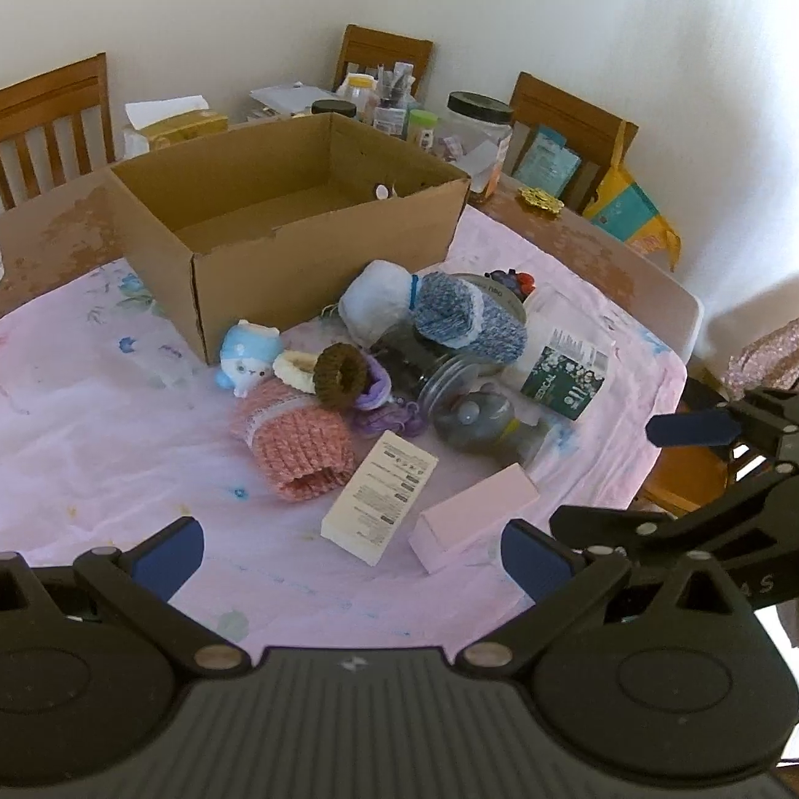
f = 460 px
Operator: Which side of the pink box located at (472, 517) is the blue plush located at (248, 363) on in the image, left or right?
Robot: left
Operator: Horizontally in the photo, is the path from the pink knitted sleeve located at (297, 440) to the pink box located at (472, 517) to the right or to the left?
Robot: right
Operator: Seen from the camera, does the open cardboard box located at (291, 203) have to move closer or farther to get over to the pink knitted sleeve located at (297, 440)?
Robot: closer
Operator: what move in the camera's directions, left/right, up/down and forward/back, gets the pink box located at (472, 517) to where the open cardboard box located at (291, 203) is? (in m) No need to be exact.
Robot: 0.15 meters left; 0.32 meters up; 0.26 meters forward
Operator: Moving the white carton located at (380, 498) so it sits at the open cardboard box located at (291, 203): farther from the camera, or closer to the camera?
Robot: farther
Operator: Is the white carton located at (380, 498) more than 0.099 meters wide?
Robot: no
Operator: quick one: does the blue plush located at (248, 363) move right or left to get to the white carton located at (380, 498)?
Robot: right
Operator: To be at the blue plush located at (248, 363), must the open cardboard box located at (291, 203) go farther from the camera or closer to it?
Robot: closer
